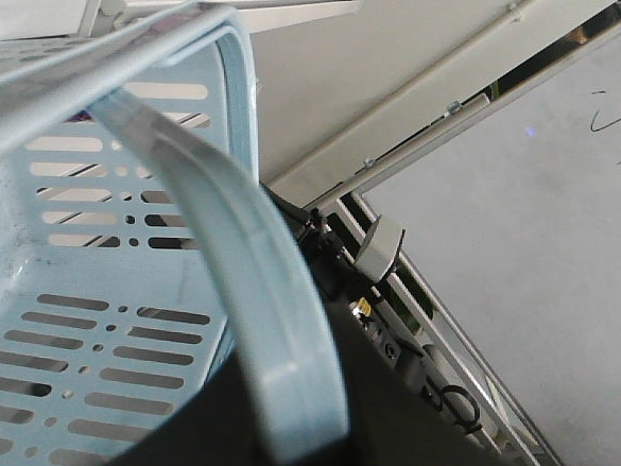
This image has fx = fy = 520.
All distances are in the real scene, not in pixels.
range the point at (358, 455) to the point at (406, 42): 48.3 inches
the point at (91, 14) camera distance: 13.0 inches
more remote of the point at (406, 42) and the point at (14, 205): the point at (406, 42)
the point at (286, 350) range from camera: 2.7 inches
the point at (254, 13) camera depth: 22.7 inches
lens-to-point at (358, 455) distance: 2.5 inches
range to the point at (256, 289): 2.9 inches
